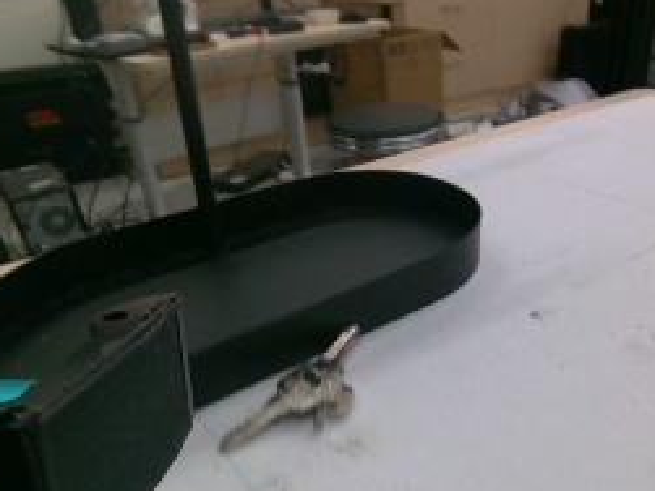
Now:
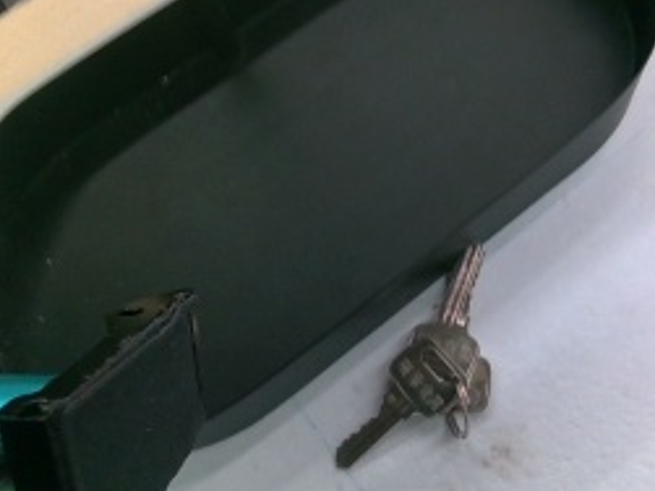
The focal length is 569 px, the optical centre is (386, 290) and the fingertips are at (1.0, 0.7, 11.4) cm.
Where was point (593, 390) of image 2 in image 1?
[431, 408]
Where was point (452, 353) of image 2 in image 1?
[325, 375]
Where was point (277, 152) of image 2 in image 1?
[231, 292]
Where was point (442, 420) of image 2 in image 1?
[310, 422]
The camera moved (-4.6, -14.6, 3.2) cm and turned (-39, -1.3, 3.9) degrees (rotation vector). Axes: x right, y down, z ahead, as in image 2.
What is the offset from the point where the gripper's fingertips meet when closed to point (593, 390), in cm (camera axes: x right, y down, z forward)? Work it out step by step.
Same point in image 1: (431, 408)
Lens distortion: small
With the camera's turn undone = (431, 408) rotated by (39, 1.3, -3.9) degrees = (444, -8)
Parallax in y = -8 − 390 = -398 px
Pixels from centre = -8 − 290 = -298 px
Depth = (focal length × move down − pixels from centre × move ahead) / parallax = (569 × (-14.6) − (-298) × 3.2) / (-398) = (-8307.4 − (-953.6)) / (-398) = -7353.8 / (-398) = 18.5 cm
Right of the camera = (x − centre x) × depth / focal length = (593 − 386) × 18.5 / 569 = 6.7 cm
Down from the camera = (y − centre y) × depth / focal length = (390 − 290) × 18.5 / 569 = 3.3 cm
Offset = (right, down, depth) − fingertips = (6.7, 3.3, 18.5) − (1.0, 0.7, 11.4) = (5.7, 2.6, 7.1) cm
If I closed now, would that point be between the fingertips? no
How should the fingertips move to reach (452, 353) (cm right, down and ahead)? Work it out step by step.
Same point in image 1: (325, 375)
Lens distortion: small
With the camera's turn undone = (325, 375) rotated by (39, 1.3, -3.9) degrees = (322, -40)
Parallax in y = -40 − 353 = -393 px
Pixels from centre = -40 − 290 = -330 px
Depth = (focal length × move down − pixels from centre × move ahead) / parallax = (569 × (-14.6) − (-330) × 3.2) / (-393) = (-8307.4 − (-1056)) / (-393) = -7251.4 / (-393) = 18.5 cm
Right of the camera = (x − centre x) × depth / focal length = (452 − 386) × 18.5 / 569 = 2.1 cm
Down from the camera = (y − centre y) × depth / focal length = (353 − 290) × 18.5 / 569 = 2.0 cm
Offset = (right, down, depth) − fingertips = (2.1, 2.0, 18.5) − (1.0, 0.7, 11.4) = (1.1, 1.3, 7.1) cm
If I closed now, would that point be between the fingertips? no
